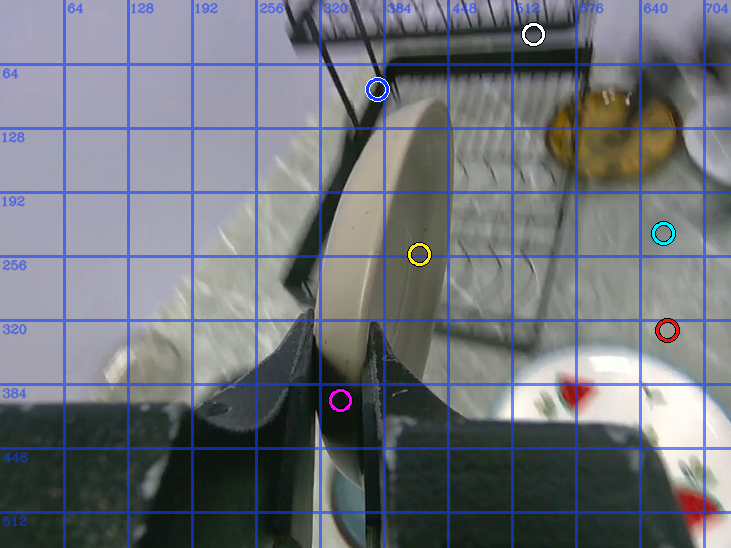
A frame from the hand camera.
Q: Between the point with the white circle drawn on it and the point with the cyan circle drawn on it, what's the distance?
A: 27.3 cm
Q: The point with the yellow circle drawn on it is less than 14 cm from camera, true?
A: No
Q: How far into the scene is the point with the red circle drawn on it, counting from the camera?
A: 43.3 cm
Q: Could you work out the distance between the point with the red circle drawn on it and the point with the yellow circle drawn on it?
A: 35.3 cm
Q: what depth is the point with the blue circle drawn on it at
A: 67.4 cm
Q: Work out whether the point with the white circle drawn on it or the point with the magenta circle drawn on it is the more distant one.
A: The point with the white circle drawn on it
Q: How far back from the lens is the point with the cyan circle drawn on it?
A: 47.9 cm
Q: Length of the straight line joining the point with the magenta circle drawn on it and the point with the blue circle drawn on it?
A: 64.3 cm
